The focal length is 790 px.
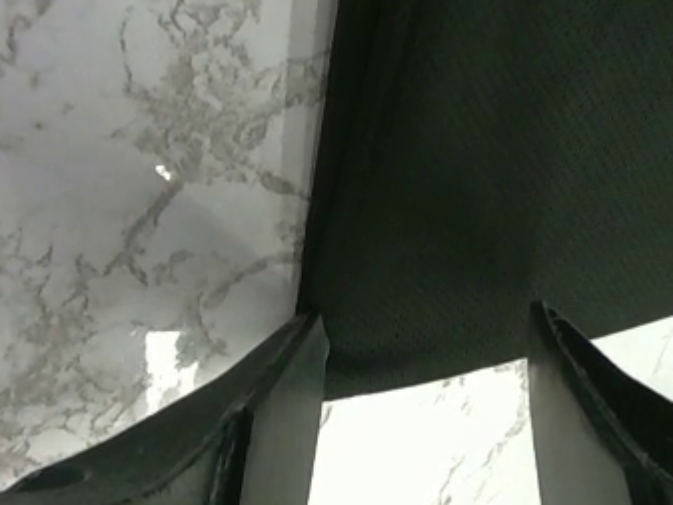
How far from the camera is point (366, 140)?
0.436ft

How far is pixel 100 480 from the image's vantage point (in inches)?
2.97

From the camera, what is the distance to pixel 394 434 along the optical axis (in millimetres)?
193

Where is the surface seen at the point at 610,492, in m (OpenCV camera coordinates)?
(0.028, 0.025, 0.078)

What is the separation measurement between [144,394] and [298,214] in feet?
0.140

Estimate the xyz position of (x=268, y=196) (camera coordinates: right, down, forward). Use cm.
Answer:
(-1.1, -0.9, 13.2)

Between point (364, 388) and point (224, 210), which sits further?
point (364, 388)

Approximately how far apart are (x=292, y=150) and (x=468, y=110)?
0.032 m

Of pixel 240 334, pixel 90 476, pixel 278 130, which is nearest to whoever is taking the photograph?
pixel 90 476

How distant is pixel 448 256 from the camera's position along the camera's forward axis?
0.155 metres

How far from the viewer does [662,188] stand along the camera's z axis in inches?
6.87

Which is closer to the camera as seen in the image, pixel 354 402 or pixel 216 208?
pixel 216 208

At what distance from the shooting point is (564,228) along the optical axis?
0.166 metres

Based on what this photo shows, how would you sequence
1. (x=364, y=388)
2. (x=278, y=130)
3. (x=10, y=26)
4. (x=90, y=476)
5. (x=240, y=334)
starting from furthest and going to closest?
(x=364, y=388) > (x=240, y=334) > (x=278, y=130) > (x=10, y=26) > (x=90, y=476)

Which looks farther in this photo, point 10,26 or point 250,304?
point 250,304

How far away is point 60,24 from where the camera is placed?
0.332ft

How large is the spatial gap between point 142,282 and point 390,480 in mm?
102

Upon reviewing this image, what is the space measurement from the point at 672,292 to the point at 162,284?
140 millimetres

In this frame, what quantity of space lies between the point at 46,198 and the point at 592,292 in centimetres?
12.5

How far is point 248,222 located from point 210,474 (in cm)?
6.0

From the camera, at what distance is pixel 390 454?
0.645ft

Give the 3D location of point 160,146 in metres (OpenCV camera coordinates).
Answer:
(-0.025, -0.016, 0.118)

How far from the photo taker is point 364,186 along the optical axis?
0.138m
